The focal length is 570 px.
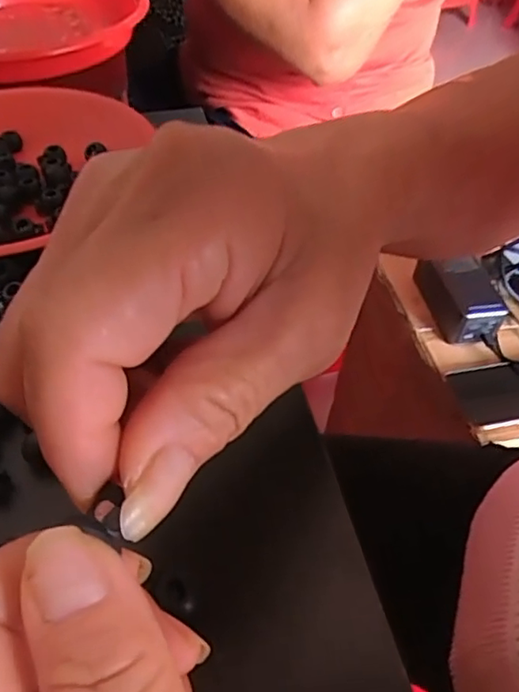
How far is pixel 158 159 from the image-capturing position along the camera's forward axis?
11.0 cm

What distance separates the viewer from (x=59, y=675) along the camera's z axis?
0.087 meters

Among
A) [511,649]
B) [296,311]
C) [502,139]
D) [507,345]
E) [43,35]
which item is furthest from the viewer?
[507,345]

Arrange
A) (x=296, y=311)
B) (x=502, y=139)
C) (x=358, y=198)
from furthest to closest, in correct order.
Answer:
1. (x=502, y=139)
2. (x=358, y=198)
3. (x=296, y=311)

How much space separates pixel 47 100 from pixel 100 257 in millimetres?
373

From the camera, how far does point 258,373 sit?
126 millimetres

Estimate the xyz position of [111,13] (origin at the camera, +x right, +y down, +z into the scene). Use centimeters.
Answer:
(-16.6, -36.3, 65.9)

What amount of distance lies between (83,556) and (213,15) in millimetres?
812

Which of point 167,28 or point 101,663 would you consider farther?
point 167,28

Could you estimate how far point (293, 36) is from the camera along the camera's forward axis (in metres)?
0.688

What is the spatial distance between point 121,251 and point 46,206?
278 mm

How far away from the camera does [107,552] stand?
0.339 ft

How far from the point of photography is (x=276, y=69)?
78.1cm

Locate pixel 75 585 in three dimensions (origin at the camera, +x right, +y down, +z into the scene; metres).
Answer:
(-0.033, 0.043, 0.096)

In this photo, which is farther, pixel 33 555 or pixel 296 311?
pixel 296 311

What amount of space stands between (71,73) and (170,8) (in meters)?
1.076

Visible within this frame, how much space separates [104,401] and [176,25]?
62.35 inches

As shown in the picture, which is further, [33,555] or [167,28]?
[167,28]

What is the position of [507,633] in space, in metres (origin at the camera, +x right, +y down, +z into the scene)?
(0.121, 0.142, 0.282)

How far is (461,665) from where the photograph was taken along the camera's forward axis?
0.991 feet

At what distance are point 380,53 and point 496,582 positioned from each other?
2.165 feet

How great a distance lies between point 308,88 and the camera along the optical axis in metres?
0.786

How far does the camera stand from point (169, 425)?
0.385ft
